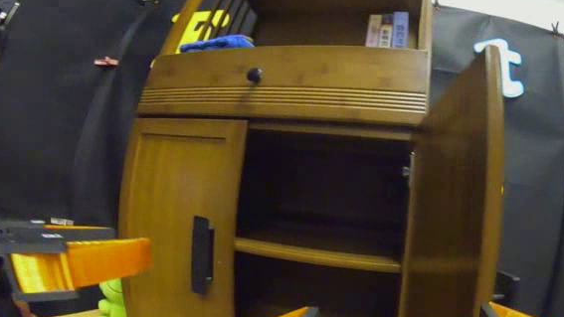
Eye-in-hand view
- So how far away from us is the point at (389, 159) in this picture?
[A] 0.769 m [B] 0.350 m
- A
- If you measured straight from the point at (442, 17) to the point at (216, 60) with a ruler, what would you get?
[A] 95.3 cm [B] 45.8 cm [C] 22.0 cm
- A
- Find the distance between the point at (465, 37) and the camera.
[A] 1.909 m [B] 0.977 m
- B
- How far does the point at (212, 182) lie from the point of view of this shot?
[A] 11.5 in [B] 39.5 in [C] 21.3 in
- C
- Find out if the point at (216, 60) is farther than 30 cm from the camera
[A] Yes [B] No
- A
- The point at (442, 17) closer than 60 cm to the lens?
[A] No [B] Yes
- A
